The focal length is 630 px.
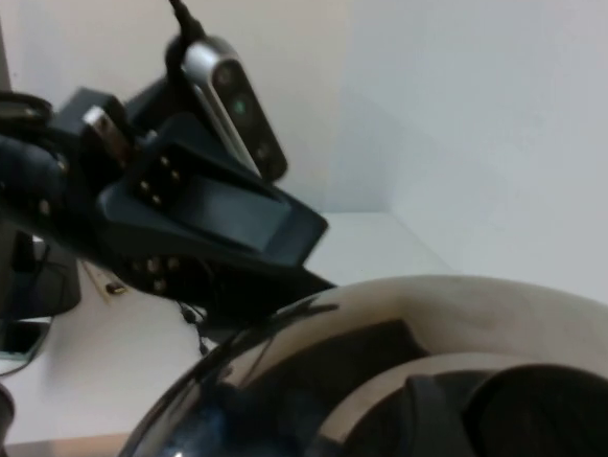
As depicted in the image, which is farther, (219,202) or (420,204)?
(420,204)

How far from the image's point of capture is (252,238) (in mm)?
192

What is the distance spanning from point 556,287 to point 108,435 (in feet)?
1.88

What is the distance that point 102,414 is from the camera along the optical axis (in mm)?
655

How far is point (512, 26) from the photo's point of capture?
2.752 ft

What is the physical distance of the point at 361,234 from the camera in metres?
1.17

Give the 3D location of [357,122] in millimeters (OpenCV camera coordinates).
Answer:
(106, -207, 1256)

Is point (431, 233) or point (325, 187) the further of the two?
point (325, 187)

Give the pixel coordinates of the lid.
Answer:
(463, 311)

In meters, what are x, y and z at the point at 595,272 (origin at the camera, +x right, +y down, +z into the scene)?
(0.344, 0.052, 0.757)

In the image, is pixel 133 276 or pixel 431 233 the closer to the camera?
pixel 133 276

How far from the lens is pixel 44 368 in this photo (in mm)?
718

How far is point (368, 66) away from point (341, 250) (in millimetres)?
353

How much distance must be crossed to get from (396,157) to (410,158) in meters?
0.04

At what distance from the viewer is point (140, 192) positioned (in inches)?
7.94

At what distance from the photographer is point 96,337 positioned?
783mm

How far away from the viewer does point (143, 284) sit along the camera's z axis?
0.24 metres

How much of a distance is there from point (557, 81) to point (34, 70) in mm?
791
